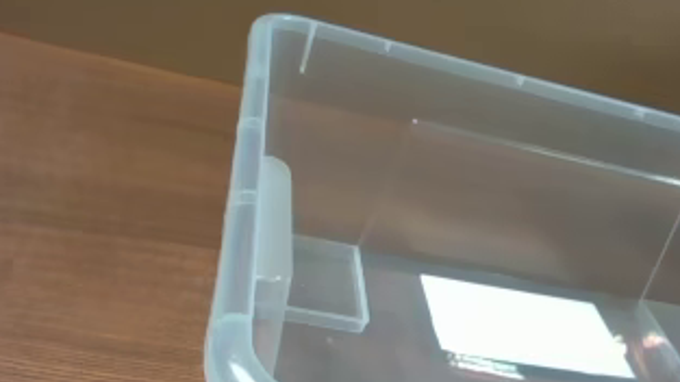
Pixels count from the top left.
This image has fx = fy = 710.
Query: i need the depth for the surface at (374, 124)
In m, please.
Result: I'd say 0.399 m.
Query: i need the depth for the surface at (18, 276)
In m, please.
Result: I'd say 0.352 m.
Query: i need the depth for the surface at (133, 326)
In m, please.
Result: I'd say 0.344 m.
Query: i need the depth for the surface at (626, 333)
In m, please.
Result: I'd say 0.438 m.
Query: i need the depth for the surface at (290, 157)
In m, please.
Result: I'd say 0.405 m.
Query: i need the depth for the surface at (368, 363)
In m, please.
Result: I'd say 0.357 m.
